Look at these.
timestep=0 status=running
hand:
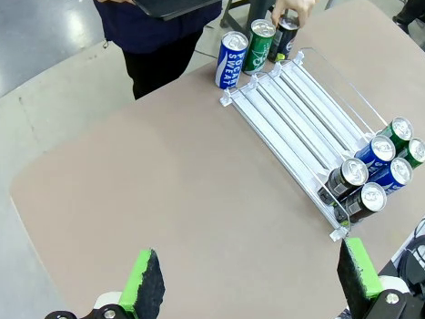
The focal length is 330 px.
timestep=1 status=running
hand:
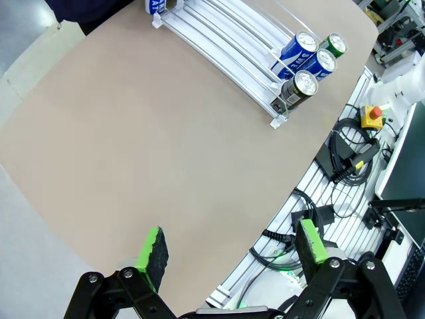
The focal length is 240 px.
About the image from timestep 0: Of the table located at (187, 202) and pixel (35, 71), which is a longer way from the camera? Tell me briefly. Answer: Pixel (35, 71) is more distant.
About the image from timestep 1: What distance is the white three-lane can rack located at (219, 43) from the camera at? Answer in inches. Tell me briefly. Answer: 20.2 inches.
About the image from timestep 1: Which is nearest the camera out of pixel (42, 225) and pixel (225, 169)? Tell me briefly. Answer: Pixel (225, 169).
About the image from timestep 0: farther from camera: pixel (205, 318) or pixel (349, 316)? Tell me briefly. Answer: Looks like pixel (349, 316).
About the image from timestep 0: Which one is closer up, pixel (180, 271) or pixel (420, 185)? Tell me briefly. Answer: pixel (180, 271)
